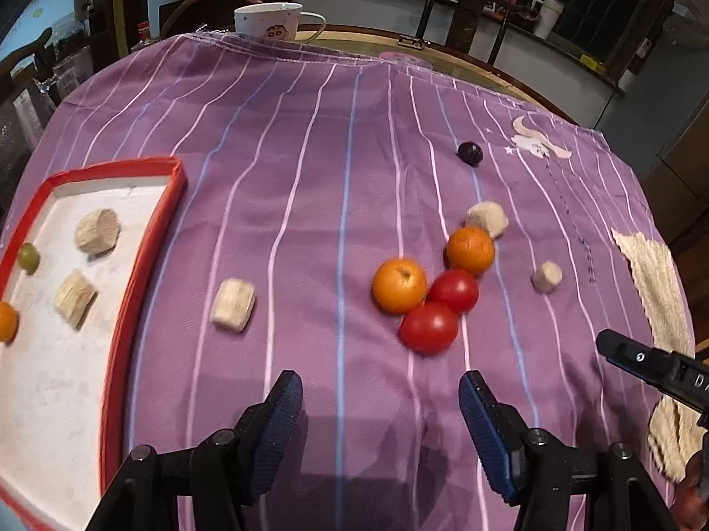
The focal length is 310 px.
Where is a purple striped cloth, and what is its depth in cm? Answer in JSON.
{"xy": [322, 167], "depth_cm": 24.1}
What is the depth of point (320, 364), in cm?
17.1
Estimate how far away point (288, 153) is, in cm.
24.4
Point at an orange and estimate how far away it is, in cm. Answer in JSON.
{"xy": [400, 287], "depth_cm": 17.9}
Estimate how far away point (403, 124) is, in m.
0.286
